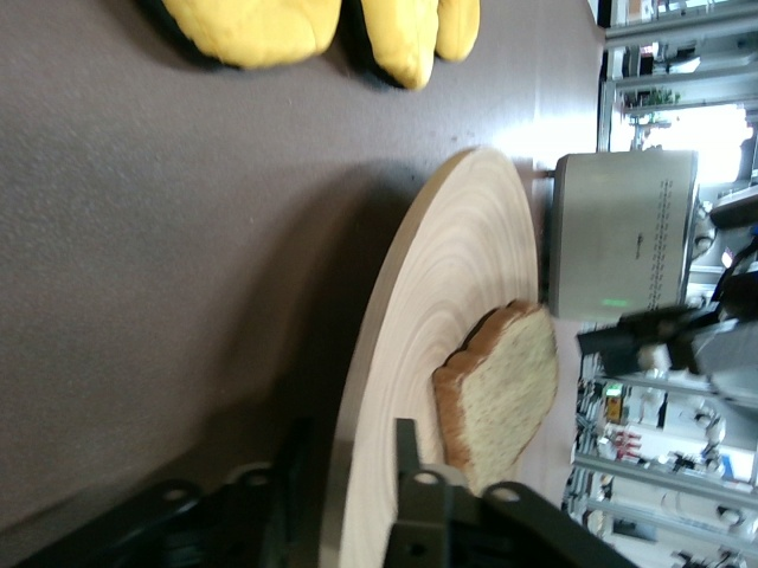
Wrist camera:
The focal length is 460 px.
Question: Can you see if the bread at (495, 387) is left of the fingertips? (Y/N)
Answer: N.

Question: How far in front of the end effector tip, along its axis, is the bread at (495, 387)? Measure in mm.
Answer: About 143 mm.

